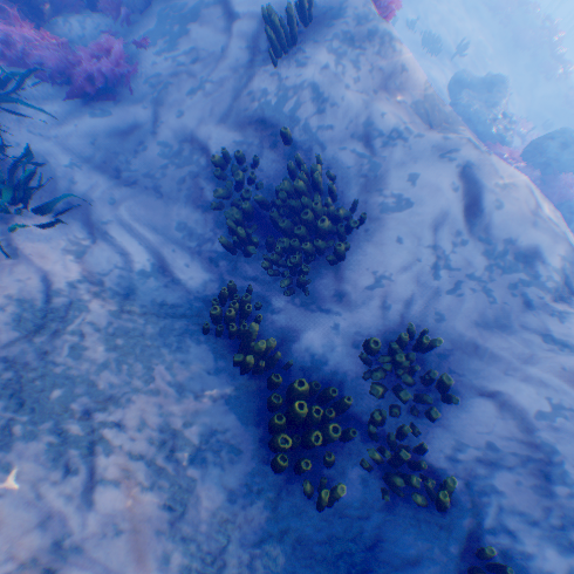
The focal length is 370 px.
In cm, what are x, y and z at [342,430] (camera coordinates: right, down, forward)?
(70, 183, 468)

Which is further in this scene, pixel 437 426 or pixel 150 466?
pixel 437 426

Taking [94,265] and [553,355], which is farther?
[94,265]

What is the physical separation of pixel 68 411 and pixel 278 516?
8.66 ft

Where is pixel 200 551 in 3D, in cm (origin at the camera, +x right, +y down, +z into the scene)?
(-87, 266, 364)

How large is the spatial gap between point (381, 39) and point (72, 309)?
21.8 feet

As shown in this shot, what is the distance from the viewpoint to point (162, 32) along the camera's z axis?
7747mm

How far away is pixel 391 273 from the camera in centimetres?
570

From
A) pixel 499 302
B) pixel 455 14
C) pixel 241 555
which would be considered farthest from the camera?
pixel 455 14

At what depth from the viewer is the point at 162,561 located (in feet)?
11.3

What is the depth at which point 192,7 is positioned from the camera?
7.75 metres

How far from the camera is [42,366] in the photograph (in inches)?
173

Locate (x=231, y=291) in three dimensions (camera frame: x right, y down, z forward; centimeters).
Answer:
(-85, 8, 566)

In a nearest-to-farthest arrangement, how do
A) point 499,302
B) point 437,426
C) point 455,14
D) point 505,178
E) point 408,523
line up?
point 408,523 < point 437,426 < point 499,302 < point 505,178 < point 455,14

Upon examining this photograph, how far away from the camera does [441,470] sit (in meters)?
4.44

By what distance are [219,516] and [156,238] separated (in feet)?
14.2

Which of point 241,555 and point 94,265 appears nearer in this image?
point 241,555

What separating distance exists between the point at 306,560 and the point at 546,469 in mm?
2894

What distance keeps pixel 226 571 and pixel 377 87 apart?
7.32m

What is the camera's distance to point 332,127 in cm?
651

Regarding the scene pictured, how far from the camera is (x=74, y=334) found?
4.83 metres

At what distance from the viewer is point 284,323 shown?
19.2 ft

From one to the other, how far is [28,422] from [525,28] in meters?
30.2
